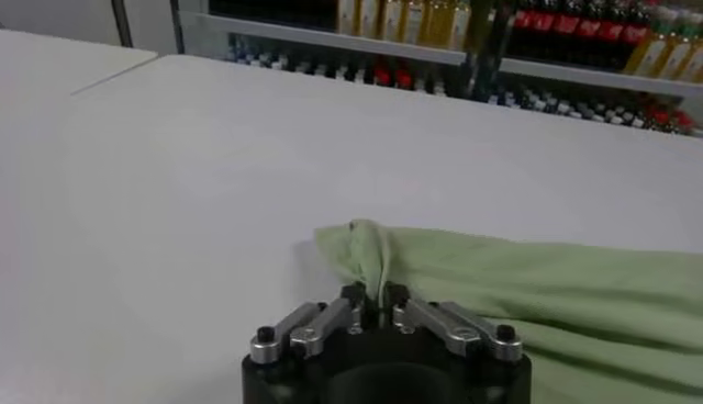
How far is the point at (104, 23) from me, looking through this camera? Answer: 174.7cm
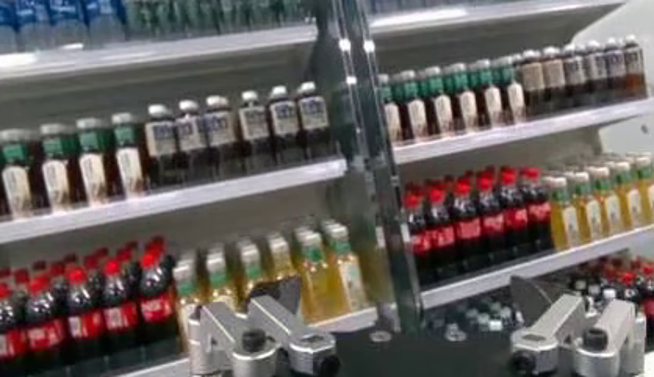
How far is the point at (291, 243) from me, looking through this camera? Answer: 132.3cm
